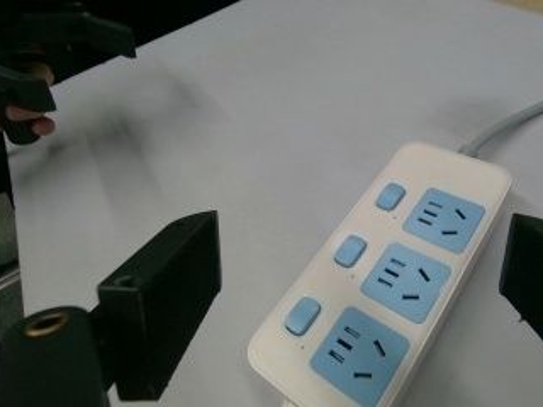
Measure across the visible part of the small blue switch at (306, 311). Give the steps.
Real span: about 1.8 cm
Endpoints: (290, 331), (315, 301)
Span in the image = sqrt((315 - 290)^2 + (331 - 301)^2) = 39 px
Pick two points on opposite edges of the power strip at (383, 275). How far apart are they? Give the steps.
Real span: about 7.2 cm
Endpoints: (331, 236), (443, 320)
Span in the image = sqrt((443 - 331)^2 + (320 - 236)^2) = 140 px
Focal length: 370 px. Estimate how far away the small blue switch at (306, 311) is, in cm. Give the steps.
Depth = focal length * real span / span in the image = 370 * 1.8 / 39 = 17.1 cm
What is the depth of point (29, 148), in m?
0.384
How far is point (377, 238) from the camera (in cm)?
19.8
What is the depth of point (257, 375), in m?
0.195
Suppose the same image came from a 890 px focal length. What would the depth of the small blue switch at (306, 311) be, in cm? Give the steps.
Depth = focal length * real span / span in the image = 890 * 1.8 / 39 = 41.1 cm
